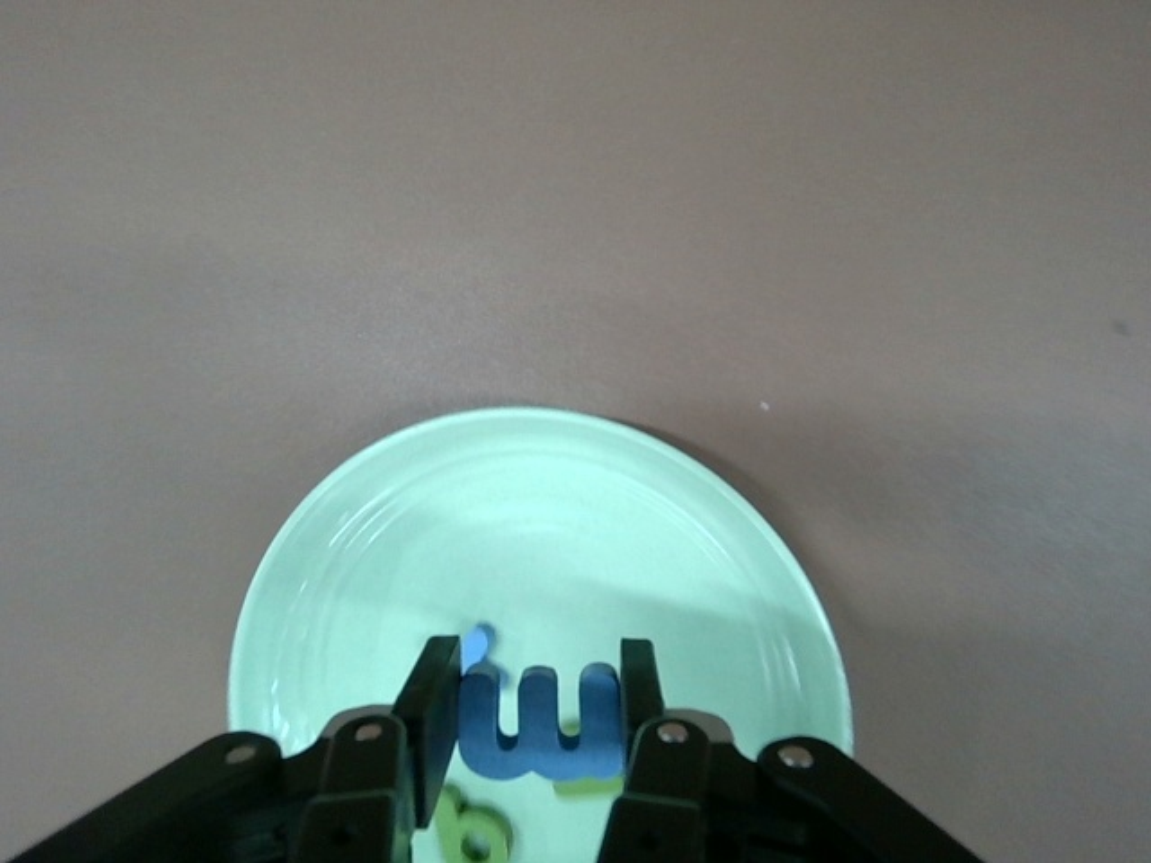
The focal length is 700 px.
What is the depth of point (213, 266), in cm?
25.8
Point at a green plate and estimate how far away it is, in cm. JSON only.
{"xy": [565, 529], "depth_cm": 23.6}
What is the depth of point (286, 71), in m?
0.253
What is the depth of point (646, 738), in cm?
11.6
